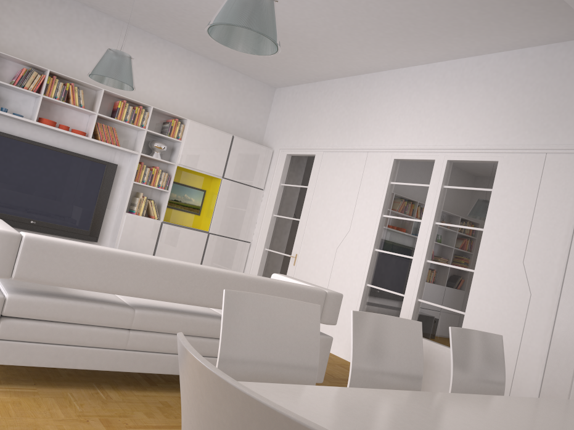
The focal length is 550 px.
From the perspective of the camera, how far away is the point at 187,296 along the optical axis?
360 centimetres

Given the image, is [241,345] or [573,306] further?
[573,306]

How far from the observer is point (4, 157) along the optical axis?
6.49 m

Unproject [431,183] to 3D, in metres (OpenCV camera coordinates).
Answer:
(1.53, -0.33, 5.82)

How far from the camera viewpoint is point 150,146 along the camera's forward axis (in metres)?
7.44

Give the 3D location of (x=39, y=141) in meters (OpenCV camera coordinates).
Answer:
(-3.09, -0.92, 6.76)

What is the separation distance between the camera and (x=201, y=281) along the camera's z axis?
3650 millimetres

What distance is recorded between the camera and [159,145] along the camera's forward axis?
24.3 ft

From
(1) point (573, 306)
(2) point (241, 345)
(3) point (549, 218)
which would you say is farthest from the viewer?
(3) point (549, 218)

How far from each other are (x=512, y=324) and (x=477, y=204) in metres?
1.21

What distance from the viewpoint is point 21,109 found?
662 cm

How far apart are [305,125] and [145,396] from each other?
521cm

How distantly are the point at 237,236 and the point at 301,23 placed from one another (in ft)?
11.2

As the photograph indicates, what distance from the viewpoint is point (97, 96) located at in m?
7.02

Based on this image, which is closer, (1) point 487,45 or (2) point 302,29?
(1) point 487,45

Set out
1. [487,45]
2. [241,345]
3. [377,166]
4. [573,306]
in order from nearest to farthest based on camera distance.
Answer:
1. [241,345]
2. [573,306]
3. [487,45]
4. [377,166]

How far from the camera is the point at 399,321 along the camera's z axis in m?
2.63

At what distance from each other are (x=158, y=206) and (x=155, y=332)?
438cm

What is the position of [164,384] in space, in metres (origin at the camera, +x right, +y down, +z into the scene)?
(-0.84, 1.16, 3.77)

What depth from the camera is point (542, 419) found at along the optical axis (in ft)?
6.94

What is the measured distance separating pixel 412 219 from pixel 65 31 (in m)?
4.90

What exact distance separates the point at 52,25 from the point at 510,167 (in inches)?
222
